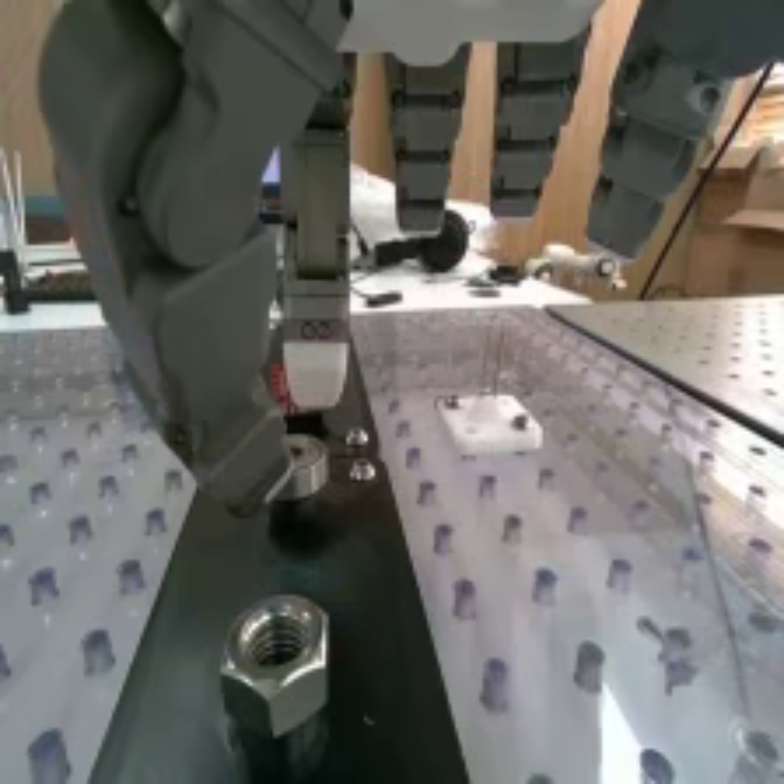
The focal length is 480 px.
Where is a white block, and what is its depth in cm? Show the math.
Pixel: (491, 425)
Edge pixels: (446, 423), (537, 423)
Span in pixels = 537 − 446 = 91 px
Actual span ≈ 4.0 cm
Depth = focal length × actual span / span in pixels = 480 × 4.0 / 91 = 21.1 cm
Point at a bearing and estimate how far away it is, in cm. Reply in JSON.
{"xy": [306, 467], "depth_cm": 14.4}
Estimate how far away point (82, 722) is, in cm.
10.5
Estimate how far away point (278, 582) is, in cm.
12.7
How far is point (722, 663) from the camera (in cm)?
11.6
